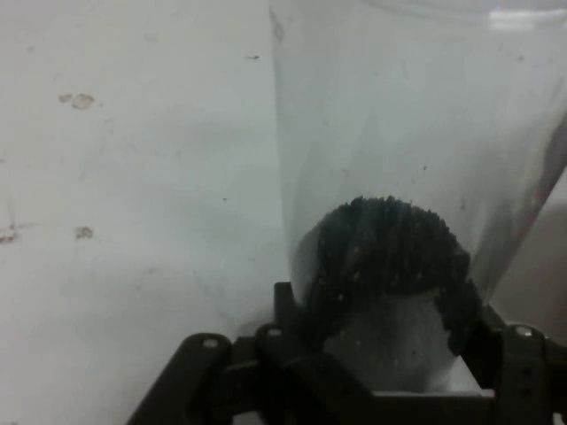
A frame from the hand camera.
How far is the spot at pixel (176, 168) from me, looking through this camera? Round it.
Roughly 27 centimetres from the viewpoint.
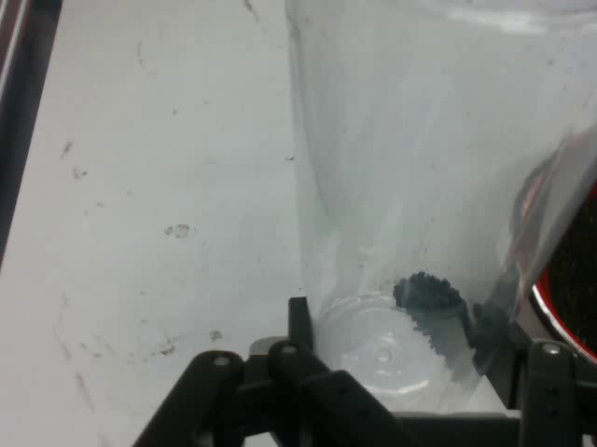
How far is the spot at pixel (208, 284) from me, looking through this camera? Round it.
Roughly 41 centimetres from the viewpoint.
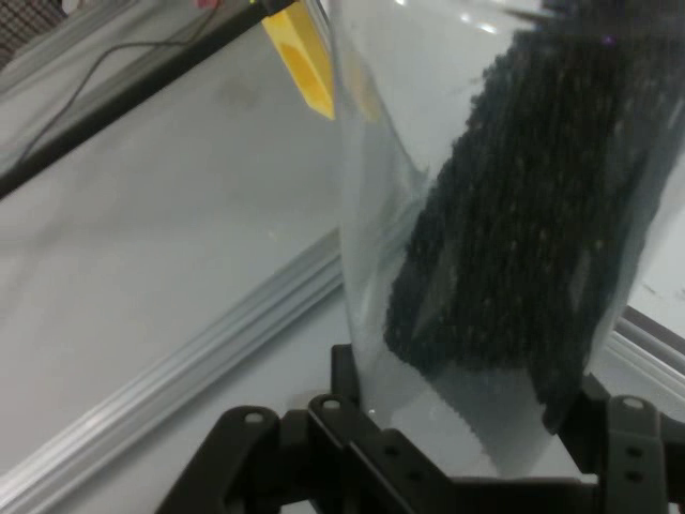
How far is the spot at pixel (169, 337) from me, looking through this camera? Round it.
Roughly 102 centimetres from the viewpoint.
